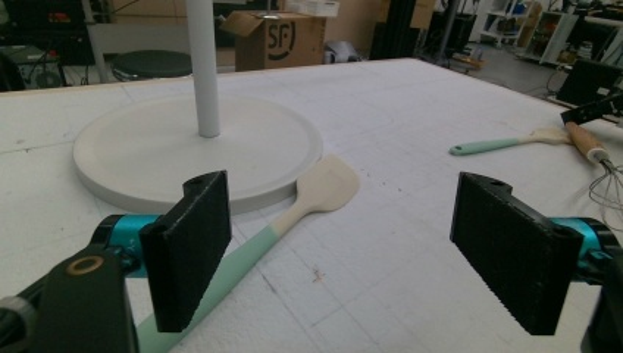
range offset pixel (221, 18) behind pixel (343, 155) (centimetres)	158.0
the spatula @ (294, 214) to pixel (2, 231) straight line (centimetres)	17.4
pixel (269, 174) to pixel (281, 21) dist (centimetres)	169.7
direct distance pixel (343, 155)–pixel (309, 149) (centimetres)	3.9
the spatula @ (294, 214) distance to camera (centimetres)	21.9
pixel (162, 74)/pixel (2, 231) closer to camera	pixel (2, 231)
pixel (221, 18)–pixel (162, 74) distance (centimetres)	97.7
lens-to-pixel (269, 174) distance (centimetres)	25.0
